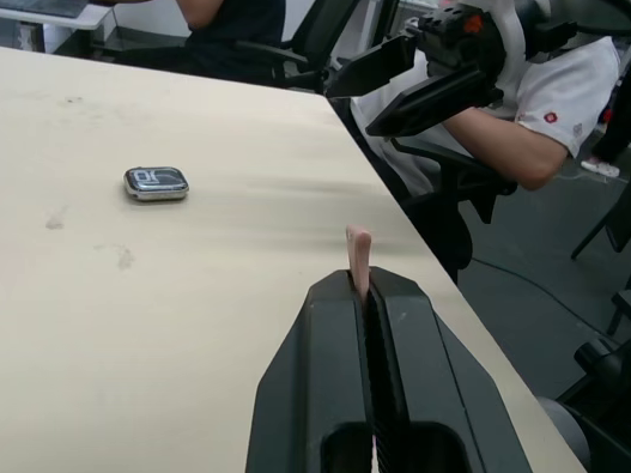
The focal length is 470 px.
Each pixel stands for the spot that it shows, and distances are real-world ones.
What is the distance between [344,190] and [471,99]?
0.136 m

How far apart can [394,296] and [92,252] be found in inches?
9.28

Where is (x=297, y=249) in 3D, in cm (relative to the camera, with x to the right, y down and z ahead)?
(-1.2, 0.9, 31.1)

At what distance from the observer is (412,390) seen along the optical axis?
6.3cm

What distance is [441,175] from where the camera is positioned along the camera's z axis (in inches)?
36.25

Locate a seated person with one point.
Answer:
(229, 5)

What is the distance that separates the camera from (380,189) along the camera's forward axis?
0.425 meters

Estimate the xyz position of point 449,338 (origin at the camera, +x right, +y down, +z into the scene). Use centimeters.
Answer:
(2.0, 1.5, 7.1)

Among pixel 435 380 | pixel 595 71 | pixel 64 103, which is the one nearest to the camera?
pixel 435 380

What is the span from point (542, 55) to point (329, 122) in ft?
1.088

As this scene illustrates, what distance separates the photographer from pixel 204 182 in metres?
0.366

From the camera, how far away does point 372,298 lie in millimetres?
79

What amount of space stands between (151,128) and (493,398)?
1.422 feet

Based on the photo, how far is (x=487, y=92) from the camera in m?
0.306

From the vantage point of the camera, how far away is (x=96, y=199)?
1.034 feet

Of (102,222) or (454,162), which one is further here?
(454,162)

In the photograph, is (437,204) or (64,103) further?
(437,204)

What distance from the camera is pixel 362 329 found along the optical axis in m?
0.071
